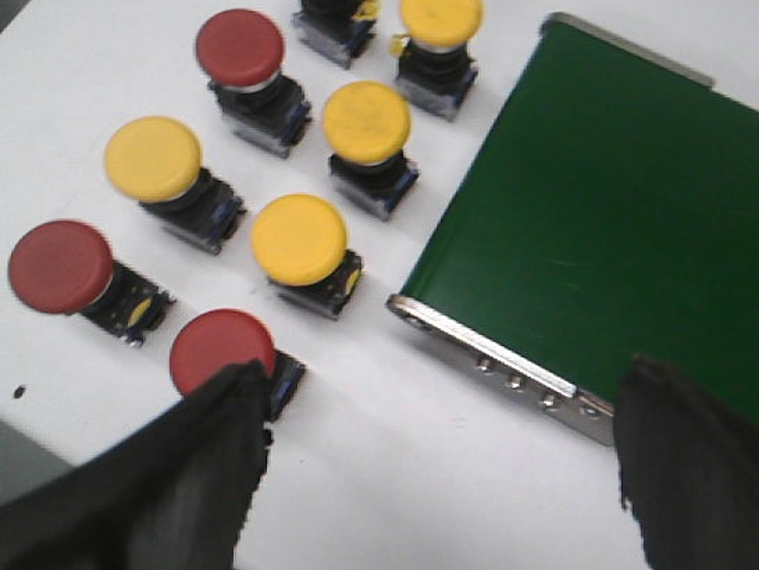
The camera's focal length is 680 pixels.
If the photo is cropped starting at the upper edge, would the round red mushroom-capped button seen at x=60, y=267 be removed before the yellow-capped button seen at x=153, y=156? no
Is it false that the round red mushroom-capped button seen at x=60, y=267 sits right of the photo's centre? yes
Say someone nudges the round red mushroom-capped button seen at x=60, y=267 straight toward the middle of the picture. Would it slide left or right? right
